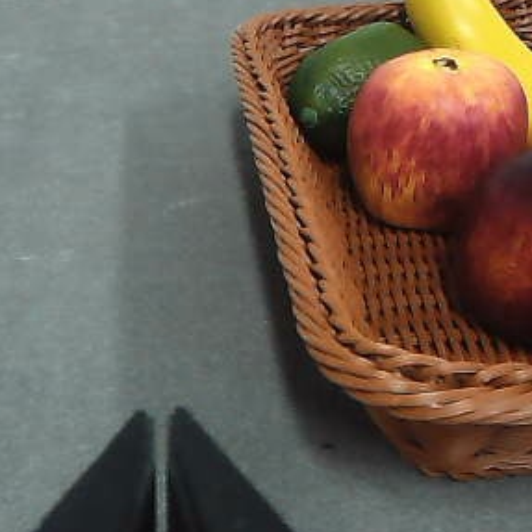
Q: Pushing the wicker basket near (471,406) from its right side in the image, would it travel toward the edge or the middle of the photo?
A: the middle
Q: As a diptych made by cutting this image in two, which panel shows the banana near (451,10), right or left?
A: right
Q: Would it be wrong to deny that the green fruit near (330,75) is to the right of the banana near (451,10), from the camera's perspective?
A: no
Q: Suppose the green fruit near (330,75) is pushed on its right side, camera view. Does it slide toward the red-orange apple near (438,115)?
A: no
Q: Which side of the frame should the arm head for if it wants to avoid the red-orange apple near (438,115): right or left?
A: left
